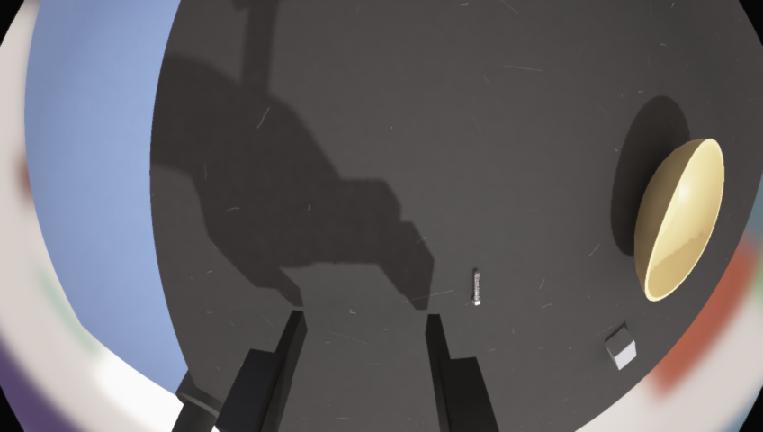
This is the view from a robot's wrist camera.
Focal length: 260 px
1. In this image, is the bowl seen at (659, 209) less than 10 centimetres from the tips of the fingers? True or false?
False
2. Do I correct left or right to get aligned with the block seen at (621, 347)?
Right
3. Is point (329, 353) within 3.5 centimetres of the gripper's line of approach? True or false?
False
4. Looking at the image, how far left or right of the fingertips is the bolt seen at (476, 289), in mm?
66 millimetres right
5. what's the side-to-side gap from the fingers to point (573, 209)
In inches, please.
5 inches right
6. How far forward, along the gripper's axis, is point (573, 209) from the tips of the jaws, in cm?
1 centimetre
